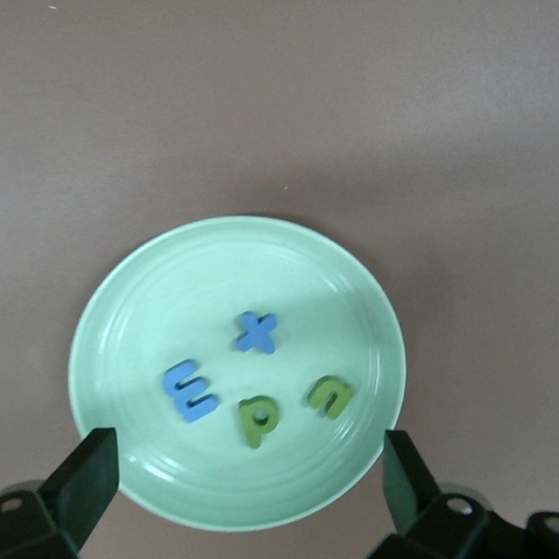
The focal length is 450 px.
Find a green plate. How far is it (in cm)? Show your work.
Pixel: (136, 303)
Edges: (145, 244), (332, 501)
Span in the image = √((332 − 145)² + (501 − 244)²) = 318 px
Real span ≈ 19.8 cm
Distance from the camera = focal length × real span / span in the image = 450 × 19.8 / 318 = 28.0 cm
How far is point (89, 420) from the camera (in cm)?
27.0
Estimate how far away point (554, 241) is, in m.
0.304
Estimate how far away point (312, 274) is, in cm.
28.2
